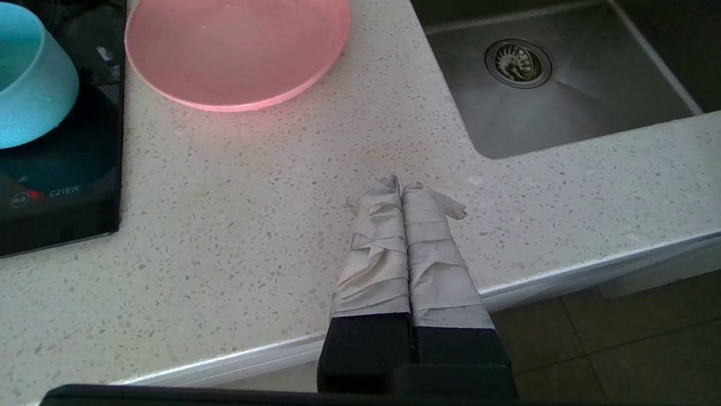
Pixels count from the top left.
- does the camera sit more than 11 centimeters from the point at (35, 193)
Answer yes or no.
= yes
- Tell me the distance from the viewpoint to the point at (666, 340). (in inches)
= 41.0
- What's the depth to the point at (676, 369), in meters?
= 1.010
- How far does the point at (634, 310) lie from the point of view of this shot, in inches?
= 42.3
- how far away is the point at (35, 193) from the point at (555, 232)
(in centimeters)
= 40.4
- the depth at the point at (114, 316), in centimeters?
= 24.8
